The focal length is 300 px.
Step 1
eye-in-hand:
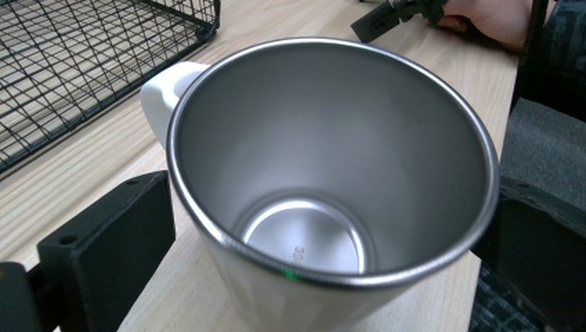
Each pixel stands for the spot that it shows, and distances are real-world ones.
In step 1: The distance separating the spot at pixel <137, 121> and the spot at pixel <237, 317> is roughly 16 cm.
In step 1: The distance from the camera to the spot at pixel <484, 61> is 31 cm.
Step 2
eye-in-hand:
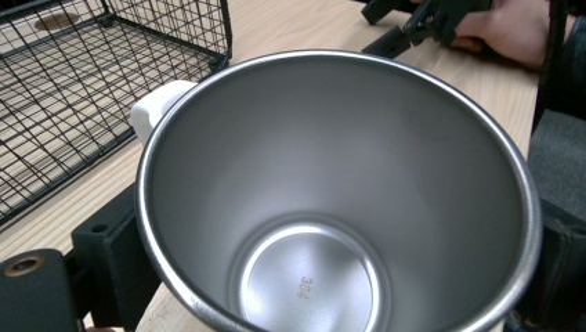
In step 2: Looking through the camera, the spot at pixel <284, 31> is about 37 cm away.
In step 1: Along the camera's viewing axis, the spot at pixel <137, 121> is 22 cm out.
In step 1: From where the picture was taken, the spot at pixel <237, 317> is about 15 cm away.
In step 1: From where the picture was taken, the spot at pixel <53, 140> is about 20 cm away.
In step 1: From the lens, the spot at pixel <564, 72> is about 30 cm away.
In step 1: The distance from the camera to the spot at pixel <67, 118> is 22 cm.
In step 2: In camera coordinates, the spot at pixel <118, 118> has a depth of 26 cm.
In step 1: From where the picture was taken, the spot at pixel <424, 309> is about 15 cm away.
